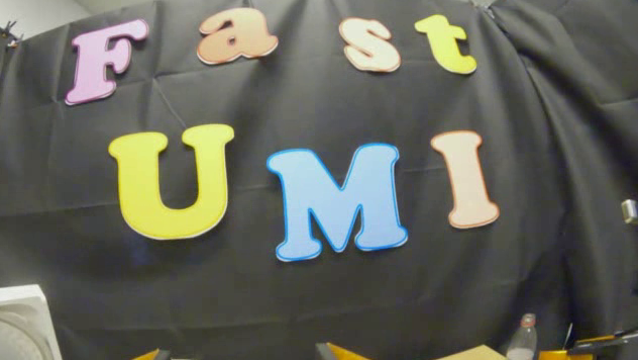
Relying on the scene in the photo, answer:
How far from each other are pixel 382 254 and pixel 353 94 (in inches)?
20.08

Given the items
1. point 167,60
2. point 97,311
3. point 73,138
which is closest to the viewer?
point 97,311

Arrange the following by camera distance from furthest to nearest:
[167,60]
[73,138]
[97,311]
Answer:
[167,60]
[73,138]
[97,311]

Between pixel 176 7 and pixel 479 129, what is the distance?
1.106m

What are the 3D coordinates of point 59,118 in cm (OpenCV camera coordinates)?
(-80.6, -25.6, 76.8)

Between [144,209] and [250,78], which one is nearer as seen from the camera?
[144,209]

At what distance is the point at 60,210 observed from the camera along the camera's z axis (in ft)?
2.314

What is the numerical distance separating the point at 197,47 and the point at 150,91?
0.739ft

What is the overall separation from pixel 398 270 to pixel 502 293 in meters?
0.377

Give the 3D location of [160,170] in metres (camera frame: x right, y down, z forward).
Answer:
(-0.433, -0.037, 0.809)

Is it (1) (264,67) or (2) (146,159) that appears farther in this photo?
(1) (264,67)

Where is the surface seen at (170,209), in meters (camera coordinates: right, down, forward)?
(-0.393, 0.087, 0.785)

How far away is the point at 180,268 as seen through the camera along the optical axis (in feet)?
2.465

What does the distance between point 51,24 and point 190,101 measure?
1.923 m

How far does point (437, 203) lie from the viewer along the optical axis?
877 millimetres

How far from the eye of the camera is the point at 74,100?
2.620ft

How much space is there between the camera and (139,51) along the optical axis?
34.47 inches

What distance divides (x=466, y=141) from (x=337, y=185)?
0.430 meters

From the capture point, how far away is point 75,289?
0.667 m

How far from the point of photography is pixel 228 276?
77.2 centimetres

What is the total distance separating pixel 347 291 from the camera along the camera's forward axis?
811mm

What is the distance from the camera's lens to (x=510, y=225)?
33.45 inches
